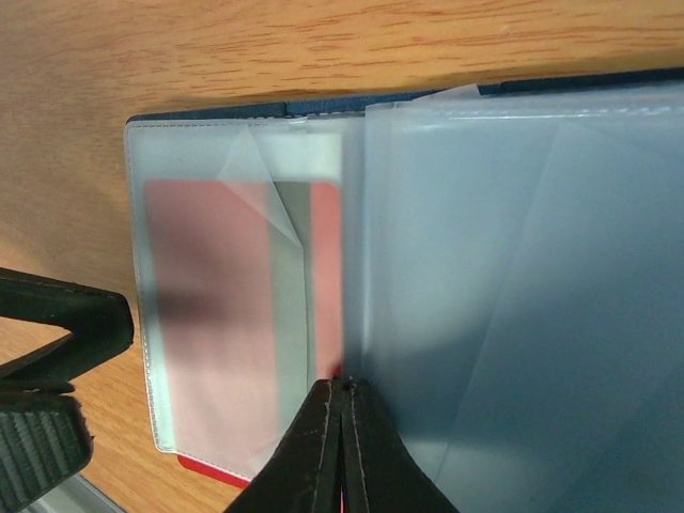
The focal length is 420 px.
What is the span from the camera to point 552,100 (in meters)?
0.063

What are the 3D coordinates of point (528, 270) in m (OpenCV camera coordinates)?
(0.032, 0.003, 0.070)

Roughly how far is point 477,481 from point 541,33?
0.276 feet

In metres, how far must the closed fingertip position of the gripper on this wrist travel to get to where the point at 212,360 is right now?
0.039

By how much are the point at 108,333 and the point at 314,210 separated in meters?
0.075

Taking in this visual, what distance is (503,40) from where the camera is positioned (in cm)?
7.0

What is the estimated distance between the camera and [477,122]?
0.069 metres

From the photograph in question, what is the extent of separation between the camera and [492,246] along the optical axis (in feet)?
0.237

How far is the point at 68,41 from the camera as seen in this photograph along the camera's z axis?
0.447 feet

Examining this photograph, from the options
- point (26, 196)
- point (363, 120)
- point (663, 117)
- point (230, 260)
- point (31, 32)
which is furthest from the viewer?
point (26, 196)

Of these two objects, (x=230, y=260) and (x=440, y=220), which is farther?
(x=230, y=260)

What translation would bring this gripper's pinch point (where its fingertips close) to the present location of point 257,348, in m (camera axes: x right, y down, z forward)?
(-0.021, -0.010, 0.008)

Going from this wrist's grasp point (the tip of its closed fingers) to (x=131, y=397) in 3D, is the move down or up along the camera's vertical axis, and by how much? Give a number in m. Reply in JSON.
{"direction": "down", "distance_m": 0.019}

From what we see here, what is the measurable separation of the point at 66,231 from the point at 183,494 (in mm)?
106

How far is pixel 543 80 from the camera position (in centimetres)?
6.8

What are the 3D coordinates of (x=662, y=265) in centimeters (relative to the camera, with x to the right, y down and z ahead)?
(4.7, 0.2, 6.1)

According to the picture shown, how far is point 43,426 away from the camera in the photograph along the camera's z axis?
7.3 centimetres

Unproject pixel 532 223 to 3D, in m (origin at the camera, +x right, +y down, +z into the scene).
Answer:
(0.032, -0.005, 0.068)

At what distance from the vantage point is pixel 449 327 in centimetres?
8.0

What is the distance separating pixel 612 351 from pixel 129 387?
154 mm

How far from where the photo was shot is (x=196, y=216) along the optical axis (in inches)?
4.10

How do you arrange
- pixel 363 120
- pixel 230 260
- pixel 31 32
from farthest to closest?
pixel 31 32, pixel 230 260, pixel 363 120

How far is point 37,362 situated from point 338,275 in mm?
90

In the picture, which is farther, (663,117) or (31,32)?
(31,32)

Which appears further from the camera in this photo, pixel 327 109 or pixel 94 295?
pixel 94 295

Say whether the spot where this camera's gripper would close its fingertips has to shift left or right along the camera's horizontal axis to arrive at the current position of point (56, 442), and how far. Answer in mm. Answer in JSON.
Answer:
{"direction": "left", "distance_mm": 51}
